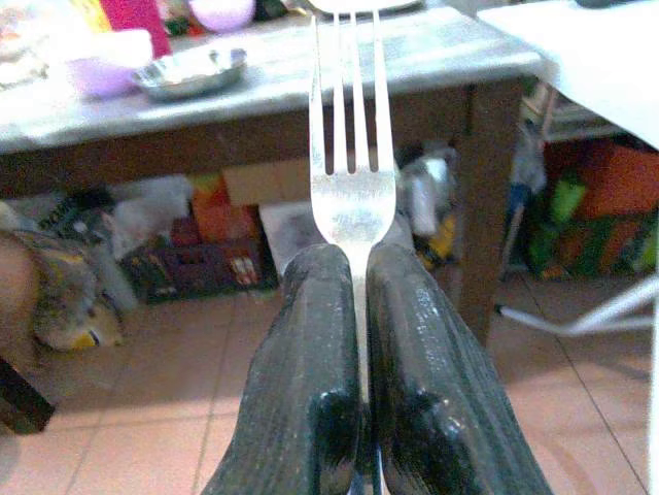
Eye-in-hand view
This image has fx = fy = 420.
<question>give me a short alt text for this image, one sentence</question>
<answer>A robot gripper with black fingers holds a metal utensil upright in front of a cluttered table on a tiled floor.</answer>
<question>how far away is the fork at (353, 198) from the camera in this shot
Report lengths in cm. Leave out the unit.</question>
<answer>11.5</answer>
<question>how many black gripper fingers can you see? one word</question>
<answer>Two</answer>
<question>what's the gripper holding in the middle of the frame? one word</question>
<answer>Fork</answer>
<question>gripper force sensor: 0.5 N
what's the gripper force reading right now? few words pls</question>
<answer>0.5 N</answer>
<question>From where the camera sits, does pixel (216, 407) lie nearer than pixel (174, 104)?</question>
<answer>no</answer>
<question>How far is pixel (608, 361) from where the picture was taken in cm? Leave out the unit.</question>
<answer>90.2</answer>
